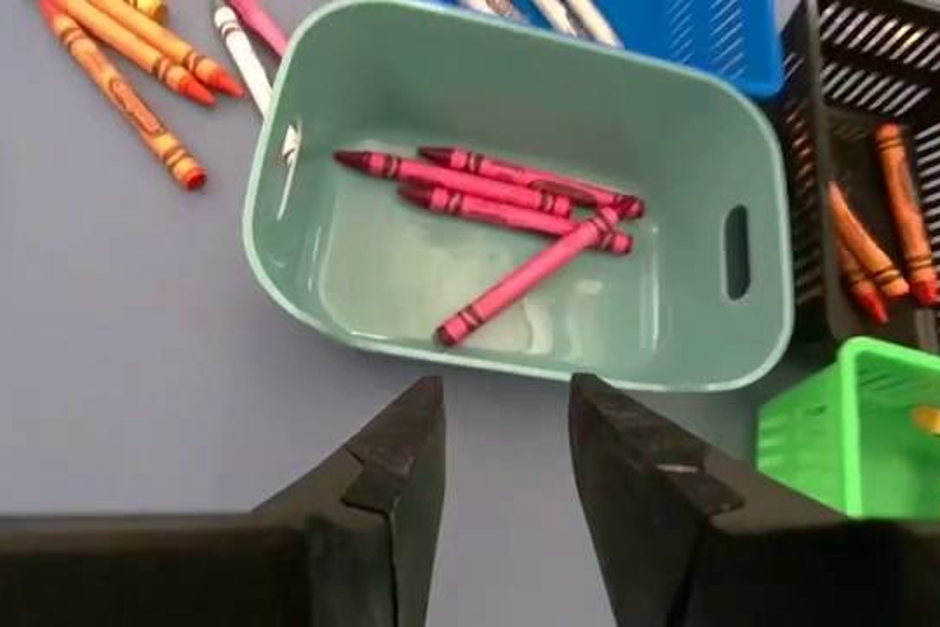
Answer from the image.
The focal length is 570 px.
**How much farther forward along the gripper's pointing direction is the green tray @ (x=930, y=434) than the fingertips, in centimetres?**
~8.8 centimetres.

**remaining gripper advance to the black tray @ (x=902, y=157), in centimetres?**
~17.6 centimetres.

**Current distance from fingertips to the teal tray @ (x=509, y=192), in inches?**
~5.0 inches.

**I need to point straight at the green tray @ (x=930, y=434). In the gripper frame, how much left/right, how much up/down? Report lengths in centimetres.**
16.7 centimetres to the right, then 6.2 centimetres down.

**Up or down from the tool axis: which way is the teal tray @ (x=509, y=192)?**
Up.

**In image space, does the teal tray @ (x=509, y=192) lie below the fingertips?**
No.

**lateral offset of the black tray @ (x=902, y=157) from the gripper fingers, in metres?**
0.196 metres to the right.

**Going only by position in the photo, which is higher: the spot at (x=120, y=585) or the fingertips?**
The fingertips.

